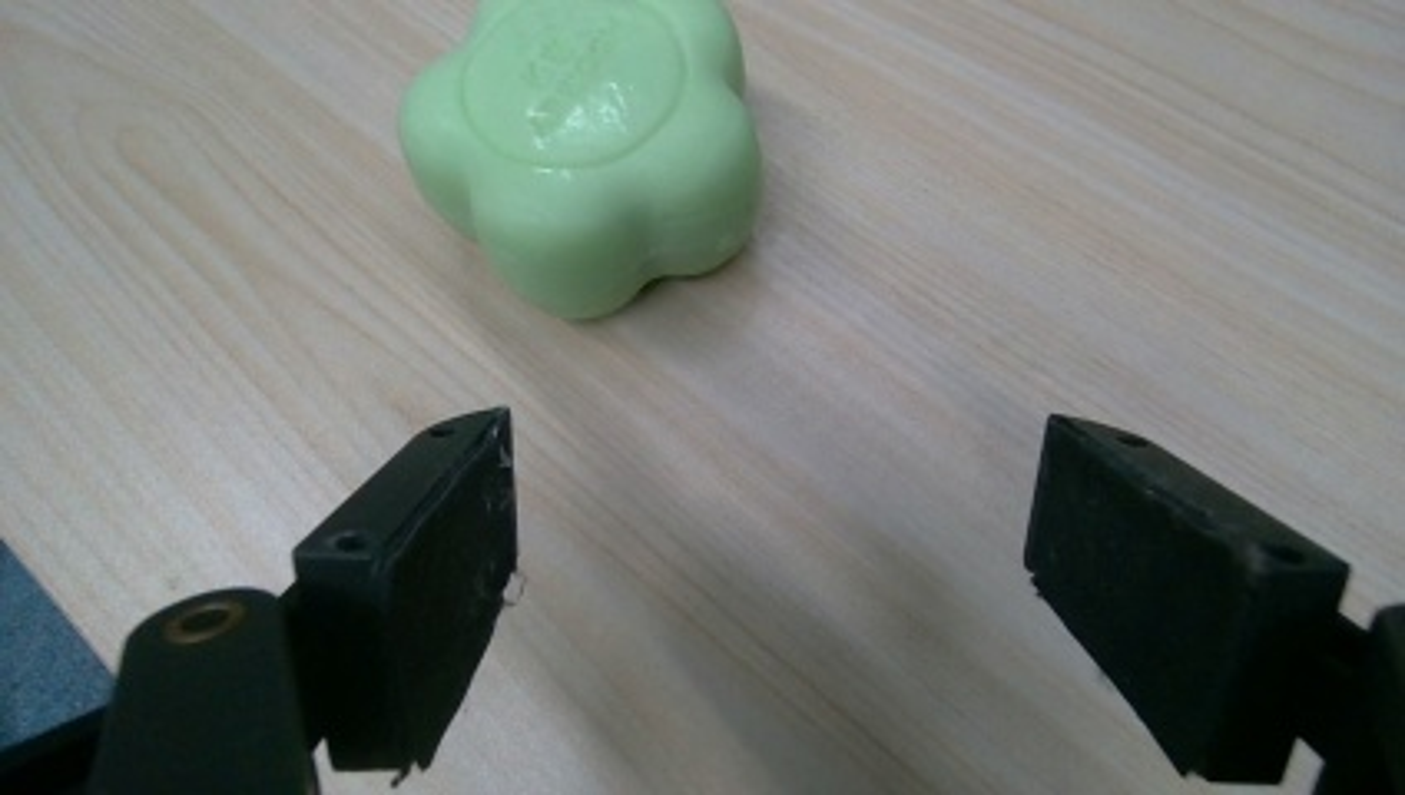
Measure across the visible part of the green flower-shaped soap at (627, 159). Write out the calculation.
True size ≈ 6.0 cm
Endpoints: (409, 159), (757, 159)
Apparent size = 757 - 409 = 348 px
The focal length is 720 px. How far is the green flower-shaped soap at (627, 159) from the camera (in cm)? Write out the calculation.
Distance from the camera = focal length × true size / apparent size = 720 × 6.0 / 348 = 12.4 cm
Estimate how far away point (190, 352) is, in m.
0.149
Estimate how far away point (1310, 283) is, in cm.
14.1
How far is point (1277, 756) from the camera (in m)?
0.065
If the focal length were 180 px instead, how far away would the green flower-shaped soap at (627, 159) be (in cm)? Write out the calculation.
Distance from the camera = focal length × true size / apparent size = 180 × 6.0 / 348 = 3.1 cm
